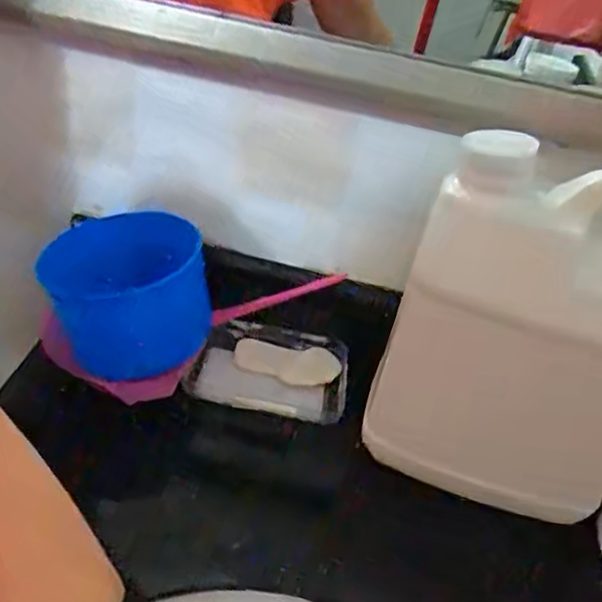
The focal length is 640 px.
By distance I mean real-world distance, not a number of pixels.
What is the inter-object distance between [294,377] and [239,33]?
0.795 ft

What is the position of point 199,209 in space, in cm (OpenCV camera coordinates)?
(-7.6, -6.9, 48.2)

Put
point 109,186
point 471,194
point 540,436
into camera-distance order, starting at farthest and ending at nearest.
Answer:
point 109,186 → point 540,436 → point 471,194

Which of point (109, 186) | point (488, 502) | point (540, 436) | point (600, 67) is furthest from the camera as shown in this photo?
point (600, 67)

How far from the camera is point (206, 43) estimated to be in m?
0.38

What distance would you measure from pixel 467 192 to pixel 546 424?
0.475ft

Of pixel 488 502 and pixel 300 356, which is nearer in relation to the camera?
pixel 488 502

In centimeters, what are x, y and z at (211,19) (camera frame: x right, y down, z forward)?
(-5.3, -16.5, 37.8)

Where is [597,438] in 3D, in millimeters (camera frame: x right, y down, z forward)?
(169, 78, 367)

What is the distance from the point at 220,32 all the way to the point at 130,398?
0.769ft

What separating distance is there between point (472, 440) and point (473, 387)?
0.126 feet

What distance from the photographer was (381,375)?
15.52 inches

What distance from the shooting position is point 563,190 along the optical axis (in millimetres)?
333

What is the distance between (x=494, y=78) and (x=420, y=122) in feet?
0.17

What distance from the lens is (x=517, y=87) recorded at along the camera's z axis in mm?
352

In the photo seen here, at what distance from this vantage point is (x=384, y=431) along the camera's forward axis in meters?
0.41

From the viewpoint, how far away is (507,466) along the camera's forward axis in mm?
393

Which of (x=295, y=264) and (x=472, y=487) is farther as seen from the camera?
(x=295, y=264)

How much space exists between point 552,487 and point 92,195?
38.0 cm

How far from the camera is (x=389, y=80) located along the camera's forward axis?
36.8 centimetres

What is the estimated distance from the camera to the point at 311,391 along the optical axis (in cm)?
47.3

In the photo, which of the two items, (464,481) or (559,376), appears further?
(464,481)

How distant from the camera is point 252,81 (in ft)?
1.32
